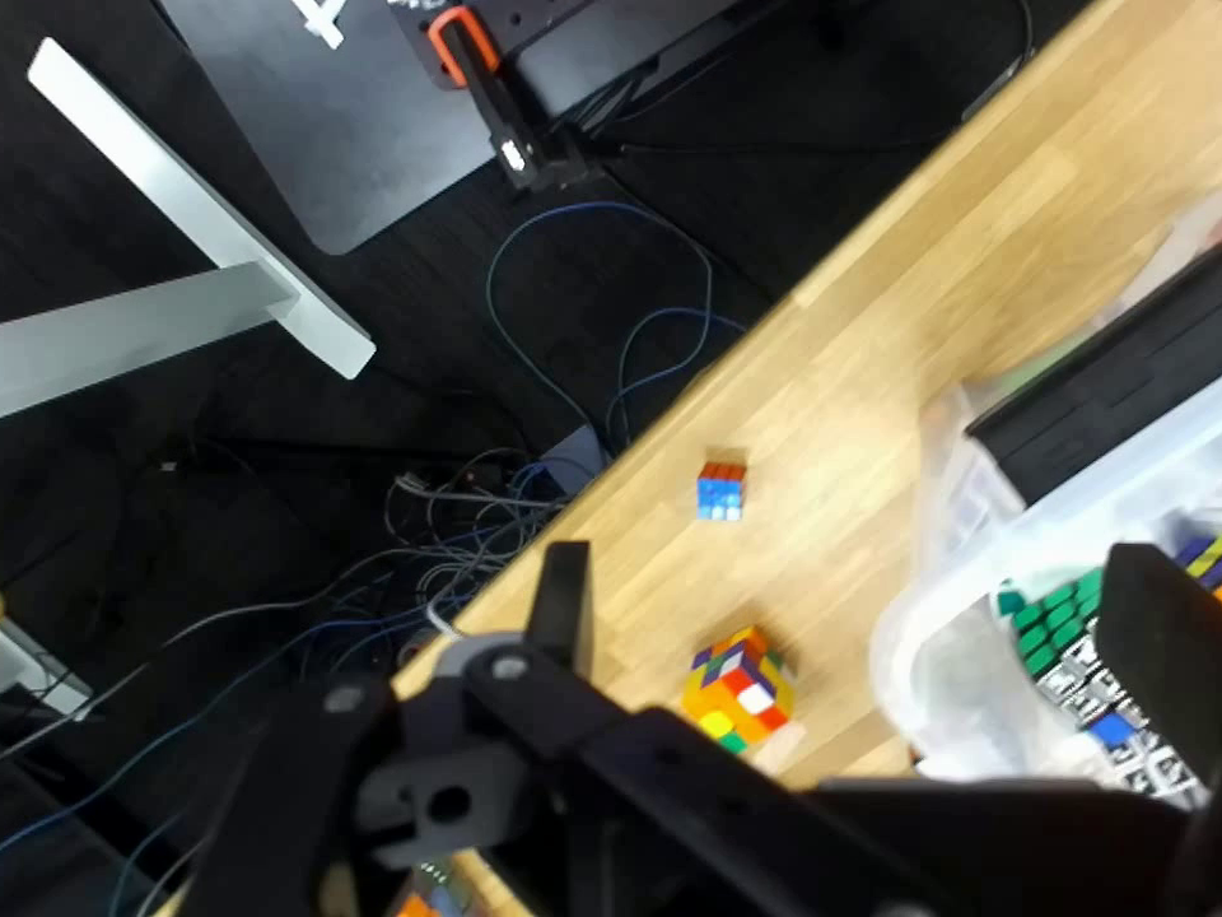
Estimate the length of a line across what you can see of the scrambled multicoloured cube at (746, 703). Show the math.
Real size ≈ 7.3 cm
Edges: (709, 648), (767, 735)
Size in the image = √((767 - 709)² + (735 - 648)²) = 105 px
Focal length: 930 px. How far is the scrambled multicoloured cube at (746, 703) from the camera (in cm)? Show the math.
Depth = focal length × real size / size in the image = 930 × 7.3 / 105 = 64.7 cm
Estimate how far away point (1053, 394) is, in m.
0.365
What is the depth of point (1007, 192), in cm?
55.5
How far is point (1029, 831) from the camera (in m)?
0.091
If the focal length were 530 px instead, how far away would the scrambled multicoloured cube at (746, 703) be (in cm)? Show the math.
Depth = focal length × real size / size in the image = 530 × 7.3 / 105 = 36.8 cm
